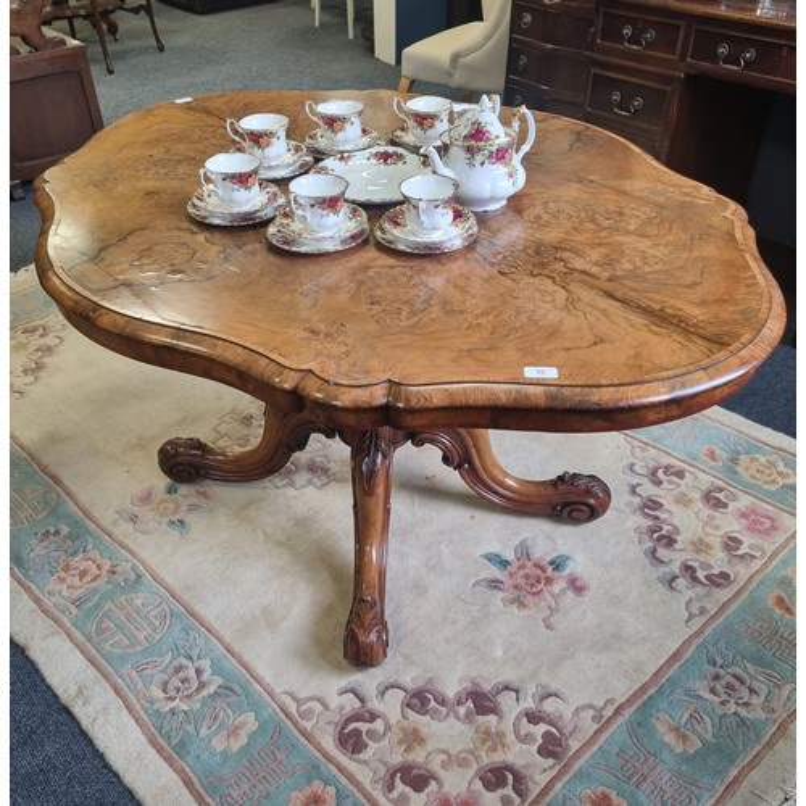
Measured across, the teacup located at (319,202) comes to 10 cm.
Width-wise, the scrolled carved foot located at (366,634) comes in at 7 cm.
Of the pair the scrolled carved foot located at (366,634) and the oval table top, the one farther out is the scrolled carved foot.
